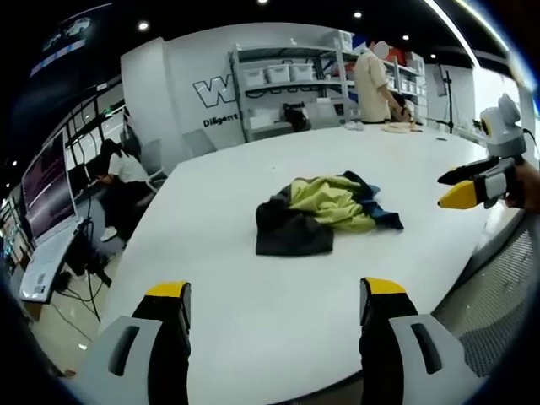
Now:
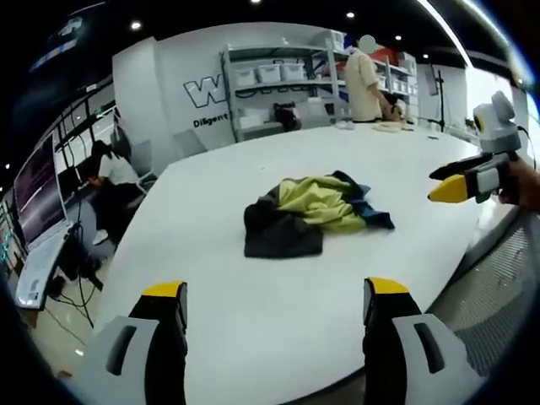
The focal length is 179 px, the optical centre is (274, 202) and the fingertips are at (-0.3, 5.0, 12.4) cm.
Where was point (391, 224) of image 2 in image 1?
[400, 225]
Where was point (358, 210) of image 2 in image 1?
[368, 210]
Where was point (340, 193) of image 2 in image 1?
[350, 193]
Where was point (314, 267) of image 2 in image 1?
[324, 266]
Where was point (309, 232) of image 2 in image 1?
[319, 231]
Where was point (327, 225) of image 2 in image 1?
[338, 225]
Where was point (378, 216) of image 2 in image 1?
[387, 216]
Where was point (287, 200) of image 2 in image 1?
[298, 199]
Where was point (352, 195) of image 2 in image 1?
[362, 195]
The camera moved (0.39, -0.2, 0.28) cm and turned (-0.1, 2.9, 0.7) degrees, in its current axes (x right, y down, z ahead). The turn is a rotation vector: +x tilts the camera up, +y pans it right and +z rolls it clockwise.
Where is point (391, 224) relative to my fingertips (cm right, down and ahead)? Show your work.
In image 1: (400, 225)
Lens distortion: too large to triangulate
Estimated depth ≈ 27.2 cm
Right of the camera ≈ 21.1 cm
Down from the camera ≈ 4.1 cm
From the fingertips = (right, down, depth) − fingertips = (21.1, 4.1, 27.2) − (-0.3, 5.0, 12.4) = (21.4, -0.9, 14.8) cm
Would closing now pinch that exact spot? no
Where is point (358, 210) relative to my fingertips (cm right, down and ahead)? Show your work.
In image 1: (368, 210)
Lens distortion: small
Without the rotation = (368, 210) rotated by (0.1, -2.9, -0.7) degrees = (357, 208)
Disparity in y = 208 − 210 = -2 px, too small to triangulate
Estimated depth ≈ 28.6 cm
Right of the camera ≈ 14.5 cm
Down from the camera ≈ 1.4 cm
From the fingertips = (right, down, depth) − fingertips = (14.5, 1.4, 28.6) − (-0.3, 5.0, 12.4) = (14.8, -3.6, 16.2) cm
Would closing now pinch that exact spot? no
